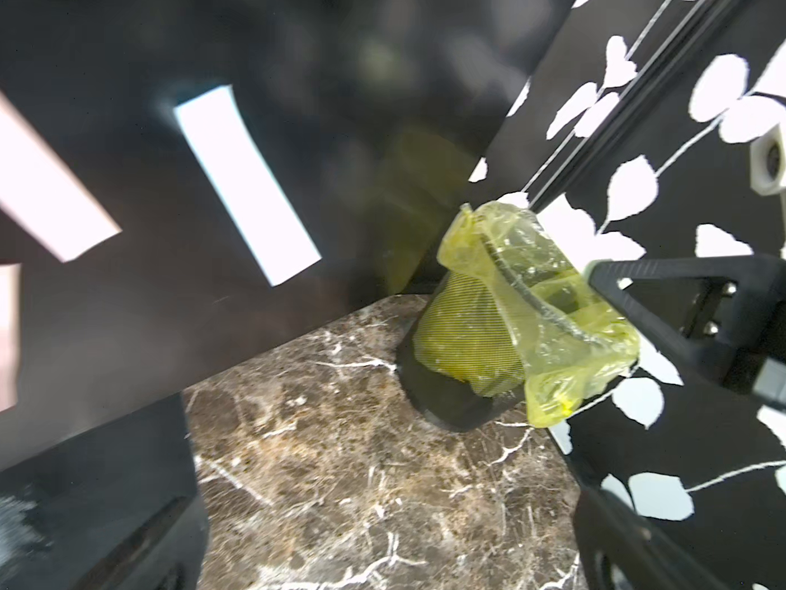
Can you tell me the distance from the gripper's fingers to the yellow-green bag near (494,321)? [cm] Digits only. 40.1
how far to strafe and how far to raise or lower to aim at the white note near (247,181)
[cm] left: 5.4, up: 6.0
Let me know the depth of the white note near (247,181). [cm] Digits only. 14.9
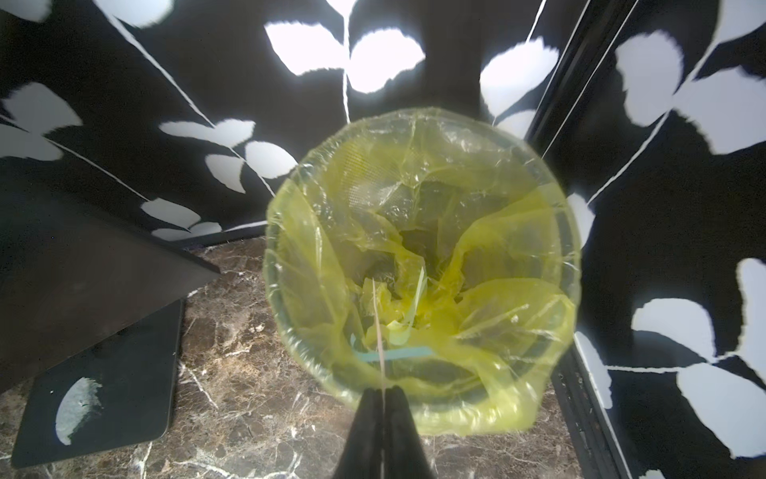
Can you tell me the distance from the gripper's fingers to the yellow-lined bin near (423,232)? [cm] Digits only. 28.7
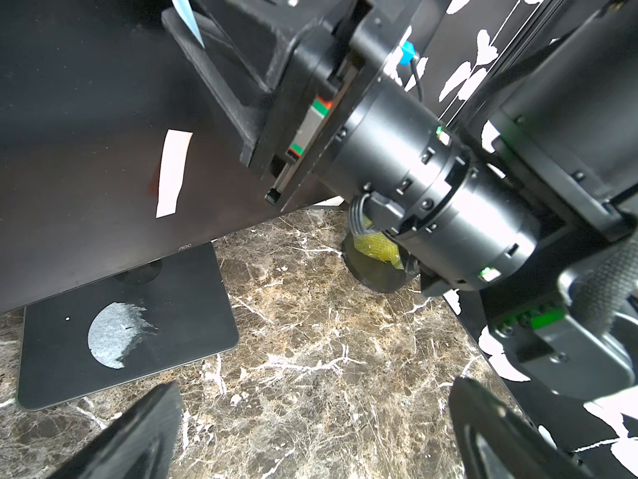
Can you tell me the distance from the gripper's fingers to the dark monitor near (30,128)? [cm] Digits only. 20.5
